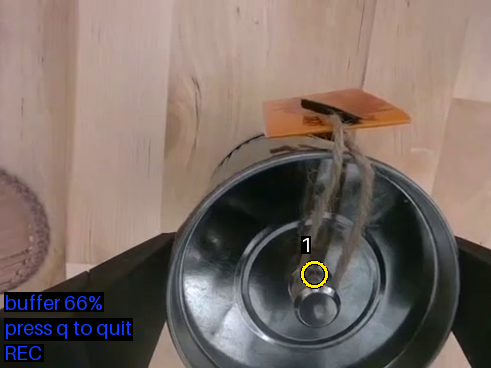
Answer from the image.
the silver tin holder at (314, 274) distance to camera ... 8.8 cm
